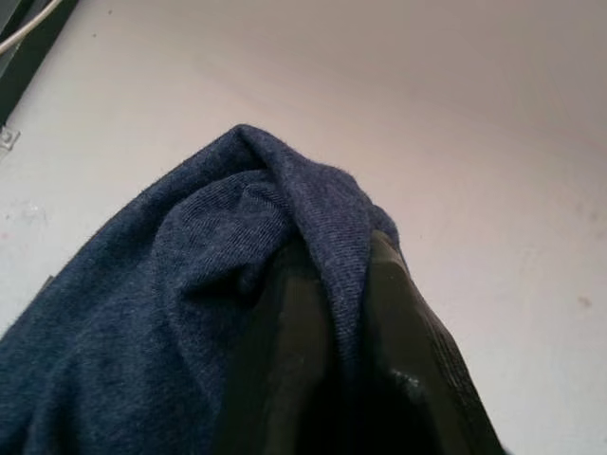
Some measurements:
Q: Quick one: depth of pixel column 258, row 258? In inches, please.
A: roughly 2.9 inches
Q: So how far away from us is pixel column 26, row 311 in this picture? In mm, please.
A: roughly 94 millimeters
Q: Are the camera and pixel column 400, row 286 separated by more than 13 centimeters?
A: no
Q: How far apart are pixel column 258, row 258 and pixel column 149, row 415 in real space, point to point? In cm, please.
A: roughly 3.7 centimeters
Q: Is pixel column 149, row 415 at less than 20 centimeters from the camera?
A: yes
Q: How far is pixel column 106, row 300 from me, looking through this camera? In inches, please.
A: roughly 3.6 inches
